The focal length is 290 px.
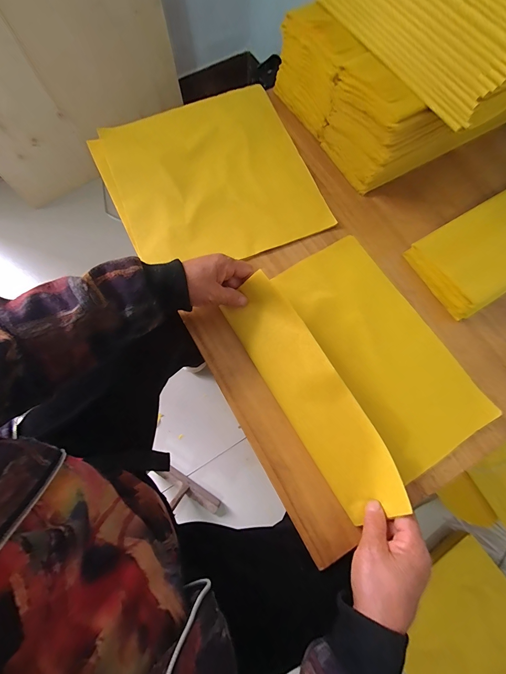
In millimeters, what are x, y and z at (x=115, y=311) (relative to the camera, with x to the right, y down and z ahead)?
(-151, -28, 322)

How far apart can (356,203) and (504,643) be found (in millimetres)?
977

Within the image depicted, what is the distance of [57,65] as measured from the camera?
2.331 feet

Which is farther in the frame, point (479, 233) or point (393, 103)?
point (479, 233)

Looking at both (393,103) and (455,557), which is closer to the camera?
(393,103)

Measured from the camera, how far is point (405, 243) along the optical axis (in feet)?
1.51

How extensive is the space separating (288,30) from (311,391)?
539 mm

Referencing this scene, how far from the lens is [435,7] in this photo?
41.7 centimetres

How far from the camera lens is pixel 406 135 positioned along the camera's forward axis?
392 millimetres

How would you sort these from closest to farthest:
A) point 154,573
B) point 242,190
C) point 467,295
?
point 154,573 < point 467,295 < point 242,190

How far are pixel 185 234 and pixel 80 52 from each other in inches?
25.82

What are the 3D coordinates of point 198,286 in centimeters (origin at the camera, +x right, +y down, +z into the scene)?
(-6.4, -5.8, 34.3)

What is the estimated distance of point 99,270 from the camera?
316mm

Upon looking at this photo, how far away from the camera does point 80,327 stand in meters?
0.30

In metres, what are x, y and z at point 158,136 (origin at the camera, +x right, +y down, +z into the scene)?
(-0.155, -0.329, 0.483)

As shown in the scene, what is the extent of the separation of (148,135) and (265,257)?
0.946ft

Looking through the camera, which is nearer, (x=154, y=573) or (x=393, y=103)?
(x=154, y=573)

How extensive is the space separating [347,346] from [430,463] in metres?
0.17

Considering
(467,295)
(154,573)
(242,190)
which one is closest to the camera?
(154,573)

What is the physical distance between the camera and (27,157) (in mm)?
838

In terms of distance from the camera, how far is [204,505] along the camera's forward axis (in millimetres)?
756

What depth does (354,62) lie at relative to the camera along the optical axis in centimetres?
39.3

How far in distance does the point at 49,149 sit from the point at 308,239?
87.1 cm
